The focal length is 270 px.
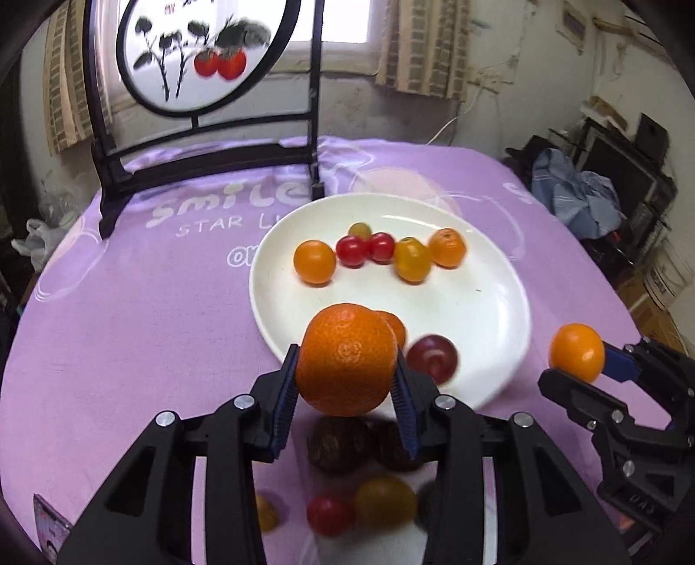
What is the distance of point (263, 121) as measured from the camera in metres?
0.304

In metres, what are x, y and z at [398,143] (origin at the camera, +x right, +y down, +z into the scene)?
(0.111, -0.288, 0.477)

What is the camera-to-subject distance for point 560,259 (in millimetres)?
304

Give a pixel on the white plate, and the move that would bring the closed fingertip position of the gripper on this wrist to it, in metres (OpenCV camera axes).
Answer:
[491,322], offset (0.141, 0.000, 0.096)

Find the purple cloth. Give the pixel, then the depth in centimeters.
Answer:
(130, 339), 18.6 centimeters

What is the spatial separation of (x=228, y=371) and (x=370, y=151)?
0.432 m

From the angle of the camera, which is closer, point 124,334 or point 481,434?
point 481,434

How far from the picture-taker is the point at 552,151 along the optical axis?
2.353 feet

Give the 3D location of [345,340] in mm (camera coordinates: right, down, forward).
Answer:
(1, 18, 89)

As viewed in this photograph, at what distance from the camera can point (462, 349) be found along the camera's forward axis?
20.8cm

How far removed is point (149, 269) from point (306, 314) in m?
0.192

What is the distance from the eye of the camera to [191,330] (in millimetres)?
203

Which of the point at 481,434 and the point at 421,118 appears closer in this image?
the point at 481,434

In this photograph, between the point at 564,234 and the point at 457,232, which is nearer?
the point at 457,232

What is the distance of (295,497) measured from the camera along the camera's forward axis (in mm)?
130

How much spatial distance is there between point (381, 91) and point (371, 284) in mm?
922

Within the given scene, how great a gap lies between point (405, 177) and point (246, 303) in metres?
0.301

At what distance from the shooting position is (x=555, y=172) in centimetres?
76.2

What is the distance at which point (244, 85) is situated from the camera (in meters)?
0.240

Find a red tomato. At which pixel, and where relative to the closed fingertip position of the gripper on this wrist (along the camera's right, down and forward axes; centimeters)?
(328,515), offset (-0.8, 9.6, -2.0)

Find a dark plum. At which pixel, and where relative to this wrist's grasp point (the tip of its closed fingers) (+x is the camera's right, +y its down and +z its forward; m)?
(432, 359), offset (0.058, 0.012, 0.031)
